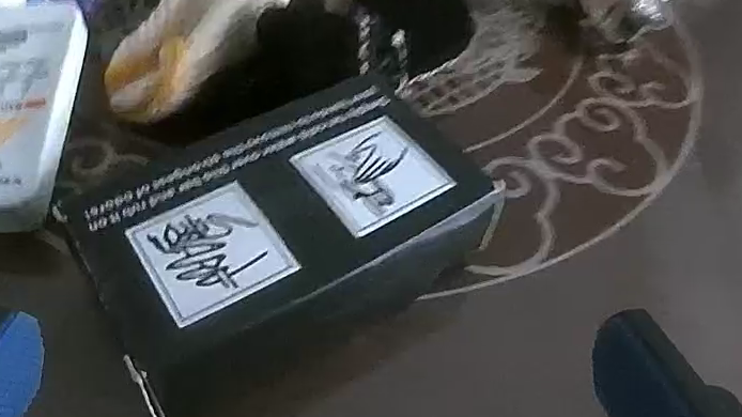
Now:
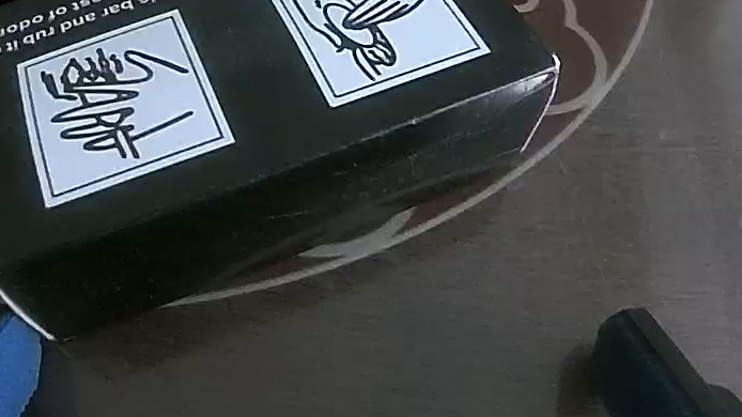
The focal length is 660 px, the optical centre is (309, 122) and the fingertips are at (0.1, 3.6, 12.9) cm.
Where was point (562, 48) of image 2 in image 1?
[630, 157]
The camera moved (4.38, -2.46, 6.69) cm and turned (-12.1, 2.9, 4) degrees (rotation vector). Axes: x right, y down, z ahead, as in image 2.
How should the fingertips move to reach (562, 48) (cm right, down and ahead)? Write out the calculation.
Match in image 1: (630, 157)
Lens distortion: too large to triangulate
Estimated depth: about 16.0 cm
Right of the camera: about 6.5 cm
Down from the camera: about -1.9 cm
Offset = (right, down, depth) - fingertips = (6.5, -1.9, 16.0) - (0.1, 3.6, 12.9) = (6.4, -5.5, 3.1) cm
If I closed now, would that point be between the fingertips? no
